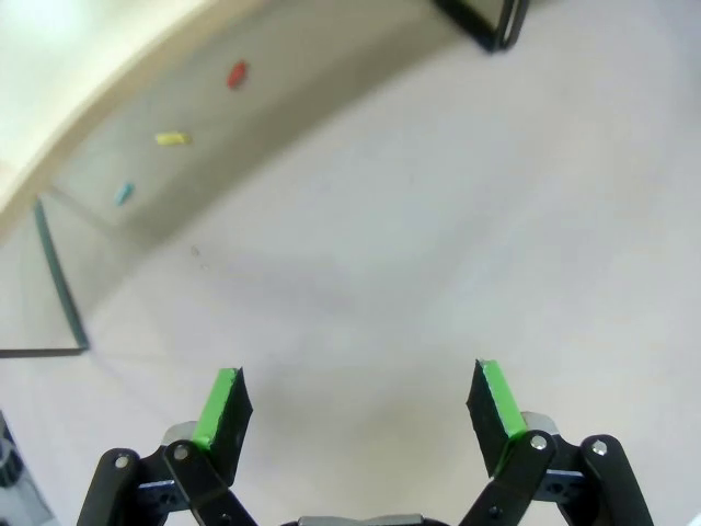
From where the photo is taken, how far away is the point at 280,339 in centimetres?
26.1

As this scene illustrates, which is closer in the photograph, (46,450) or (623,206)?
(623,206)

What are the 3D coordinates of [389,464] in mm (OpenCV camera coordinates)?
(26, 131, 245)

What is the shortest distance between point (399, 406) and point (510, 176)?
170mm

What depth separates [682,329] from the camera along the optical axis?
8.73 inches

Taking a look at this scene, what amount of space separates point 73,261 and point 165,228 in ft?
0.353

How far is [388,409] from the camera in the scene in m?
0.248

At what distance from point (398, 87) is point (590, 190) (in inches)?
6.14

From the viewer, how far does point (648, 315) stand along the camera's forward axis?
0.228m

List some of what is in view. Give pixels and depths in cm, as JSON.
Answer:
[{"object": "yellow scrap", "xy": [171, 139], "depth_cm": 28.7}, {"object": "teal scrap", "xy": [126, 193], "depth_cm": 28.9}, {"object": "red scrap", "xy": [237, 73], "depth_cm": 28.4}]

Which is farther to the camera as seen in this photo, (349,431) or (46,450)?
(46,450)

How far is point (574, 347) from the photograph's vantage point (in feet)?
0.770

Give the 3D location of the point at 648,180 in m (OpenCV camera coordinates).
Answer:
(0.224, -0.067, 0.234)

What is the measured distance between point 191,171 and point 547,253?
26.3cm

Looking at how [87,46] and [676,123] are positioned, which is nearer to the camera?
[87,46]

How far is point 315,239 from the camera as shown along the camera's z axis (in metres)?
0.264

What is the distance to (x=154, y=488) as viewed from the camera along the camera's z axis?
8.2 centimetres

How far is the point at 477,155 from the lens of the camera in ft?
0.831
